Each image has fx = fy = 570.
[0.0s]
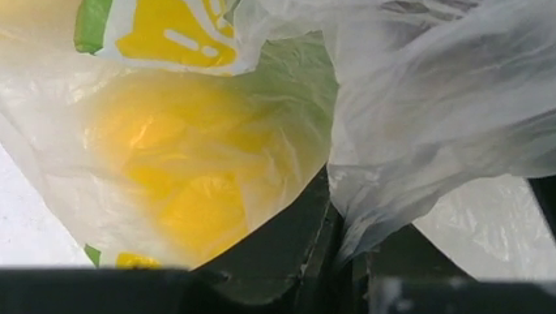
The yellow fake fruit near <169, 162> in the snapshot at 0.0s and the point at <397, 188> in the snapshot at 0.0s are 13.3 centimetres apart.
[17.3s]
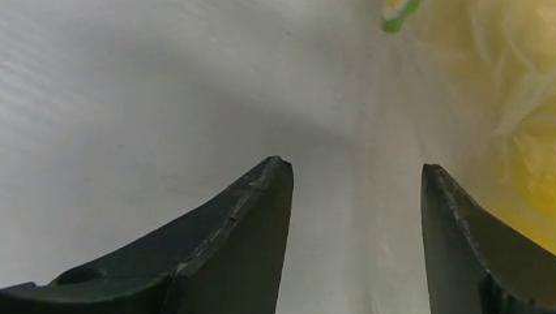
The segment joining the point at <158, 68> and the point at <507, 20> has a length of 11.6 centimetres.
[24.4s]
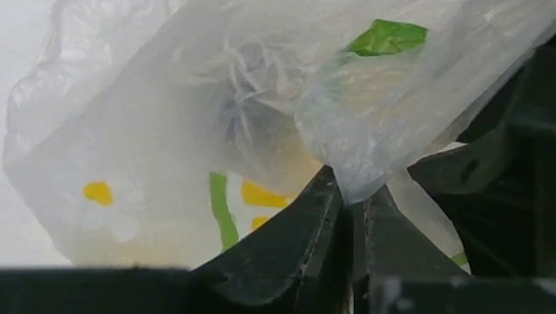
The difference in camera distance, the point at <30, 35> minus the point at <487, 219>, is 21.5 centimetres.
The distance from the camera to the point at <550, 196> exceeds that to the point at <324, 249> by 3.2 centimetres.
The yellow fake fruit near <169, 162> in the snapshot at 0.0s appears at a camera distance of 23.5 centimetres.
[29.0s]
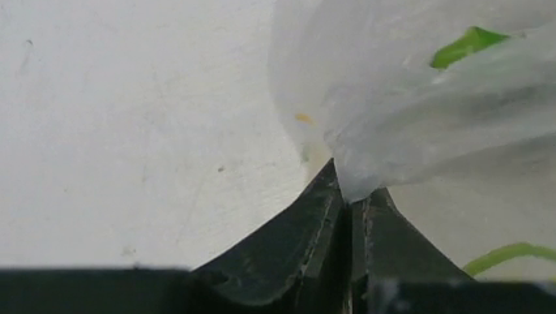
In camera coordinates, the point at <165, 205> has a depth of 34.7 centimetres.
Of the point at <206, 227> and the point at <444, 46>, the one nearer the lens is the point at <444, 46>.
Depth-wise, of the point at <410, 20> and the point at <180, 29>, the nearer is the point at <410, 20>.
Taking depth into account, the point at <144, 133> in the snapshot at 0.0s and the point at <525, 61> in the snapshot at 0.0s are 16.0 centimetres apart.
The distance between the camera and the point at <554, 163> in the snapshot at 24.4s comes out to 11.4 centimetres.
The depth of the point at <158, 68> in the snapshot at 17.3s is 17.5 centimetres.
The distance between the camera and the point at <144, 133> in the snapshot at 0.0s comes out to 23.5 centimetres.
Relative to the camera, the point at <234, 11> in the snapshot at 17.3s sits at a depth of 17.5 centimetres.
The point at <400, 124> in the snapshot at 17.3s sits 20.4 centimetres from the camera.
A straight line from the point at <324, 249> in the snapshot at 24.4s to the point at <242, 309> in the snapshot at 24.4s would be 4.8 centimetres long.
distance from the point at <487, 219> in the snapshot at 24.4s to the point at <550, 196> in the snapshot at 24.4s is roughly 4.3 centimetres
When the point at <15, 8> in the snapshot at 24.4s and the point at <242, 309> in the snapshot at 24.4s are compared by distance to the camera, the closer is the point at <242, 309> in the snapshot at 24.4s.
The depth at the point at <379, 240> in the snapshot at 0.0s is 9.2 centimetres.
